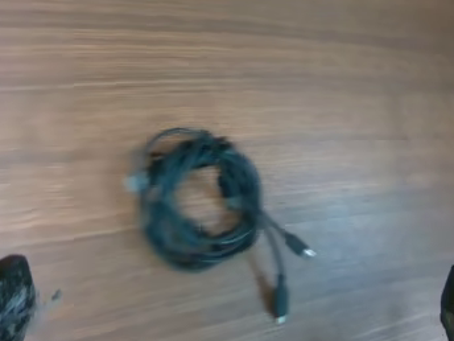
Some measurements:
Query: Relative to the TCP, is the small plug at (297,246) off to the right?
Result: yes
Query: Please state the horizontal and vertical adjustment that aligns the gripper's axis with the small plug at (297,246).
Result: 4.6 centimetres right, 17.5 centimetres down
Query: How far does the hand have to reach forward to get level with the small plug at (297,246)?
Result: 21.0 centimetres
